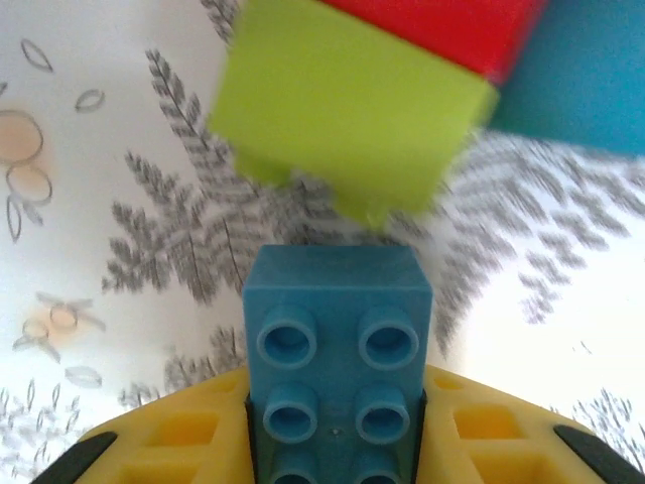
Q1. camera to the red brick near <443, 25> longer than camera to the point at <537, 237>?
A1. no

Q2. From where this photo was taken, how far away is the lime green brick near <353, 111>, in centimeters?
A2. around 4.9 centimeters

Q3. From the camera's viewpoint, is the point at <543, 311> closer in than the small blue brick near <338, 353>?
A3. no

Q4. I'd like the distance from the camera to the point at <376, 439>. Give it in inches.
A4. around 2.7 inches

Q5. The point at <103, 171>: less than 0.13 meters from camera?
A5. yes

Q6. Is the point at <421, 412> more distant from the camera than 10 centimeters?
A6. no

